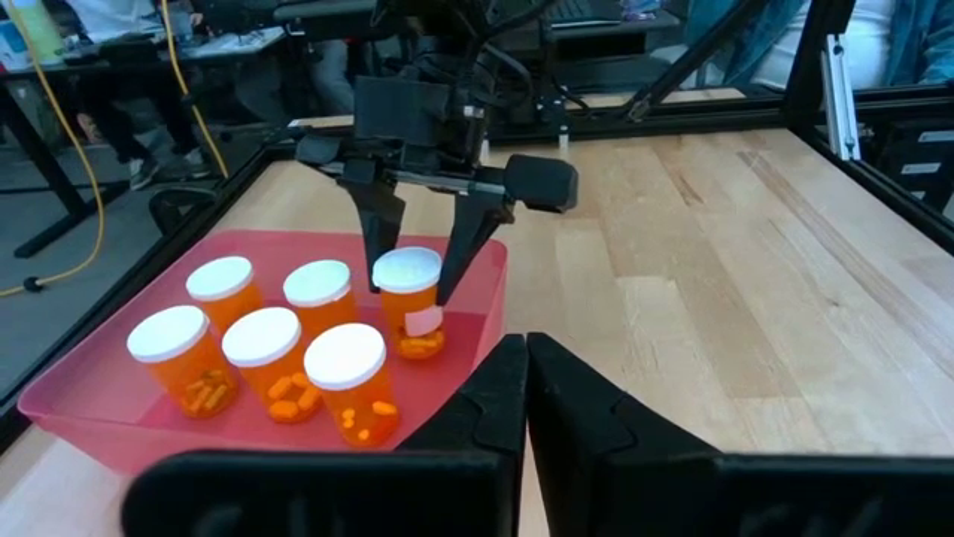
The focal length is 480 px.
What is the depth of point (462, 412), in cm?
6.9
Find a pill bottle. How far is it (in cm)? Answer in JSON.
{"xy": [170, 343], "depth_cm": 29.8}
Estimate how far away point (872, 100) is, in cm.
62.3
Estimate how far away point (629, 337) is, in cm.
36.4
